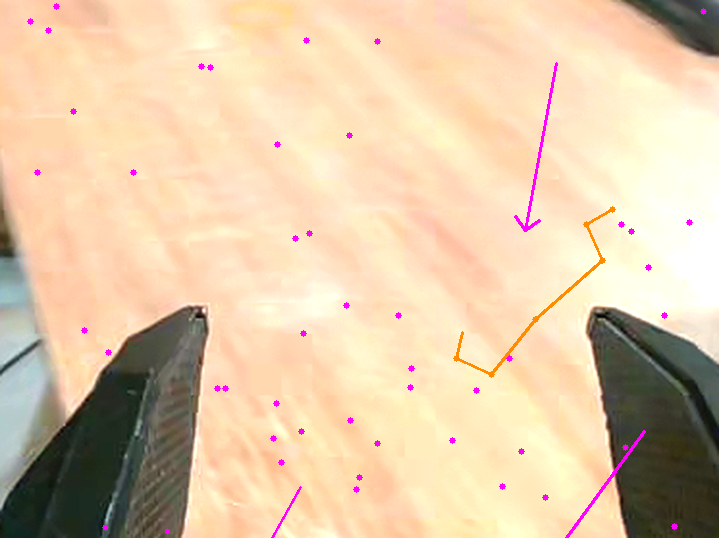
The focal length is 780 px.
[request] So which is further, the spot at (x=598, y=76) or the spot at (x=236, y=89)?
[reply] the spot at (x=598, y=76)
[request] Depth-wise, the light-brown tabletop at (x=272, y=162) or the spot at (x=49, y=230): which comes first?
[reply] the spot at (x=49, y=230)
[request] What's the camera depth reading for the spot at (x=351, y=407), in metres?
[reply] 0.256 meters
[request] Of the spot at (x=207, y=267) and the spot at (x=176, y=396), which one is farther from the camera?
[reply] the spot at (x=207, y=267)
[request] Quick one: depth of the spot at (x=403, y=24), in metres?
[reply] 0.531 meters
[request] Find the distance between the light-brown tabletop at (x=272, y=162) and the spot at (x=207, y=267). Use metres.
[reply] 0.083 meters
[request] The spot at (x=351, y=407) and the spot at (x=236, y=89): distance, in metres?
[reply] 0.208 meters
